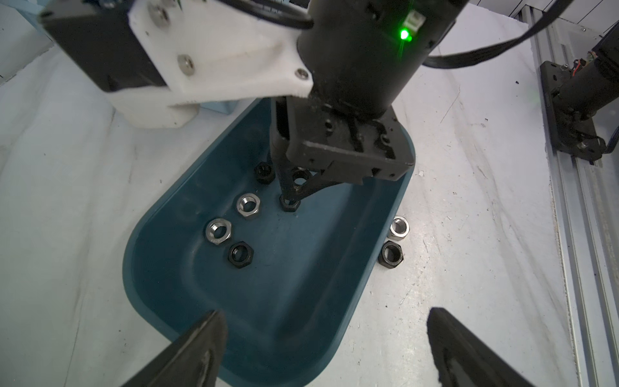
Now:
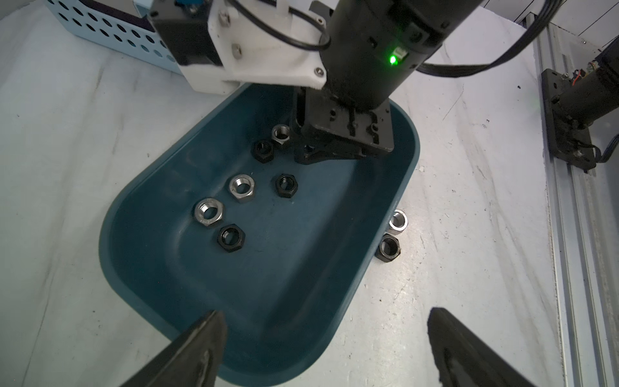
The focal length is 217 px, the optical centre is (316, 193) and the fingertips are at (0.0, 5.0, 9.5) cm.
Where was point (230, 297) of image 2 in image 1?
[242, 311]
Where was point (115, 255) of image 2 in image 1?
[136, 277]
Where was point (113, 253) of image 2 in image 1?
[134, 276]
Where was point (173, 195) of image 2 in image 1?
[186, 217]
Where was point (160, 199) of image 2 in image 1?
[173, 222]
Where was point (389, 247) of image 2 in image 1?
[393, 253]
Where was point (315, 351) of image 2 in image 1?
[324, 358]
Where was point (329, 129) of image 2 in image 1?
[326, 146]
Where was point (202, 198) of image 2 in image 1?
[212, 218]
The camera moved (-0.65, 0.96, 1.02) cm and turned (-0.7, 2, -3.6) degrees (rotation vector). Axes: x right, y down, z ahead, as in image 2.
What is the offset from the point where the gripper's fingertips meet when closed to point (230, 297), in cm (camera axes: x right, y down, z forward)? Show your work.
In image 1: (242, 311)
Lens distortion: small
Corrected for the turn = (242, 311) rotated by (0.7, -2, 3.6) degrees = (227, 304)
Disparity in y = 304 − 297 = 7 px, too small to triangulate
Depth by eye ≈ 18.1 cm
Right of the camera ≈ -7.2 cm
Down from the camera ≈ 8.1 cm
Offset = (right, down, depth) − fingertips = (-7.2, 8.1, 18.1) − (0.0, 5.0, 9.5) = (-7.2, 3.1, 8.6) cm
Would closing now pinch that exact spot? no
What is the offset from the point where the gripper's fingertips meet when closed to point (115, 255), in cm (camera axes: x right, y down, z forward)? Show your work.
In image 1: (136, 277)
Lens distortion: small, but non-square pixels can throw off triangulation
Depth by eye ≈ 13.0 cm
Right of the camera ≈ -12.1 cm
Down from the camera ≈ 3.5 cm
Offset = (right, down, depth) − fingertips = (-12.1, 3.5, 13.0) − (0.0, 5.0, 9.5) = (-12.1, -1.5, 3.5) cm
Would closing now pinch that exact spot? no
